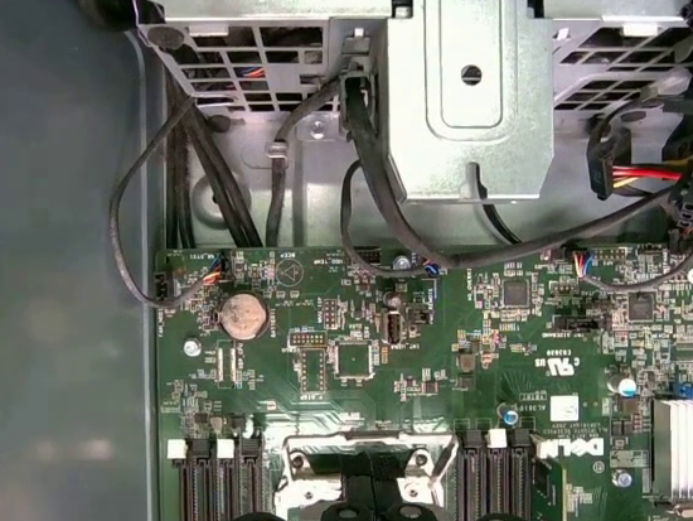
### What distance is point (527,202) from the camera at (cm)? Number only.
24.2

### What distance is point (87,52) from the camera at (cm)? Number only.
16.5

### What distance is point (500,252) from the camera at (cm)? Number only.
22.0

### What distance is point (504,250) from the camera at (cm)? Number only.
22.0

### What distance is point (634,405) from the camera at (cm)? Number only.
22.5

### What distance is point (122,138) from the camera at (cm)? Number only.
19.3

